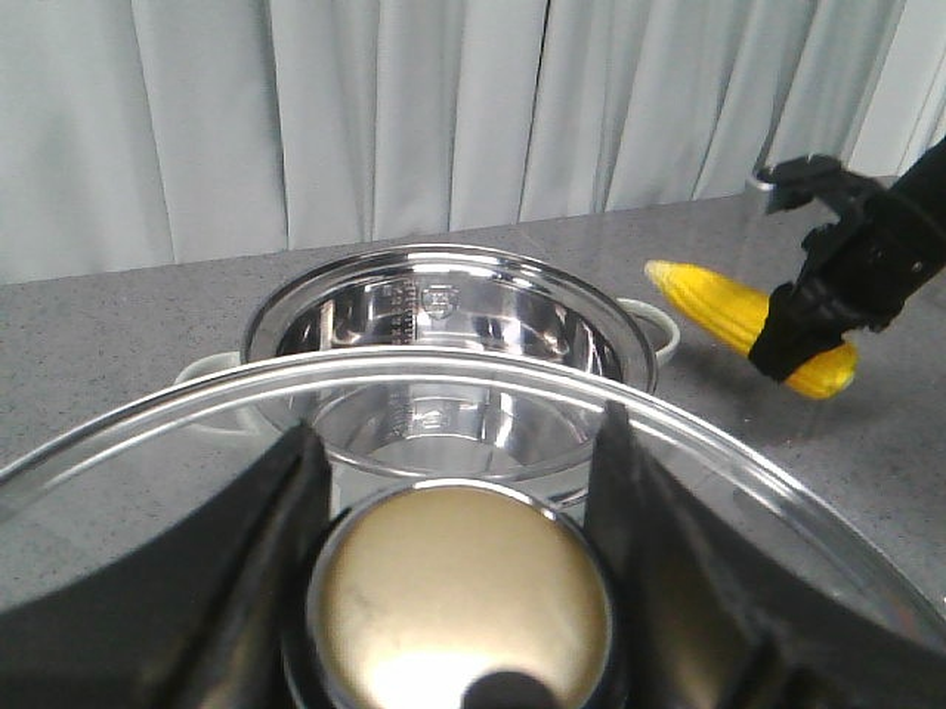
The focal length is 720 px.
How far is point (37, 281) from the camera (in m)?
0.696
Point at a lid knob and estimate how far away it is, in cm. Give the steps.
Position in the image: (466, 606)
Edge pixels: (306, 594), (612, 594)
Span in the image = 612 - 306 = 306 px
Real span ~ 3.9 cm
Distance = focal length * real span / span in the image = 720 * 3.9 / 306 = 9.2 cm
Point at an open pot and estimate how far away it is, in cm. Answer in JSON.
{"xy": [444, 303], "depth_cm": 52.5}
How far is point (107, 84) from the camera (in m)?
0.625
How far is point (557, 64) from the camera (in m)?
0.796
